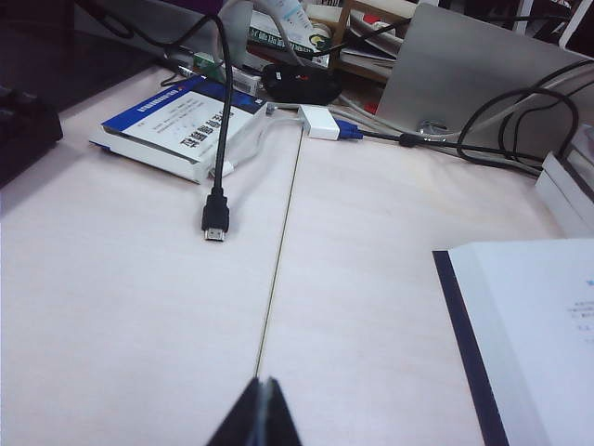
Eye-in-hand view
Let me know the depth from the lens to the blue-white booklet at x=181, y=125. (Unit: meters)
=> 0.399 meters
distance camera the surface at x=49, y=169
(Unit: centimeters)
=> 33.3 centimeters
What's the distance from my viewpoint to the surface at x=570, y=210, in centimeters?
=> 48.8 centimeters
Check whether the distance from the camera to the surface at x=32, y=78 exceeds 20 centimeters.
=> Yes
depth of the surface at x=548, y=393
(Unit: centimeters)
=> 26.6 centimeters
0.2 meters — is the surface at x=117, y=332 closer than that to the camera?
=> No
